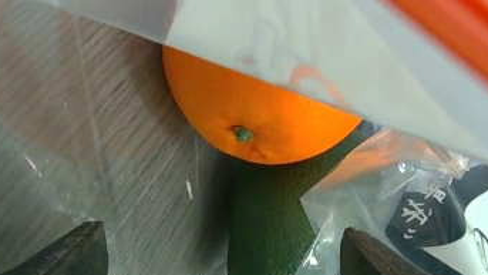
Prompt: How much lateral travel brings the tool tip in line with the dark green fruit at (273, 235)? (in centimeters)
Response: 1.8 cm to the right

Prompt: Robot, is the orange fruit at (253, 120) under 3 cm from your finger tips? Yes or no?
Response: No

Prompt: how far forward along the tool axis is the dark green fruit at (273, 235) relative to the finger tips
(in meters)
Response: About 0.035 m

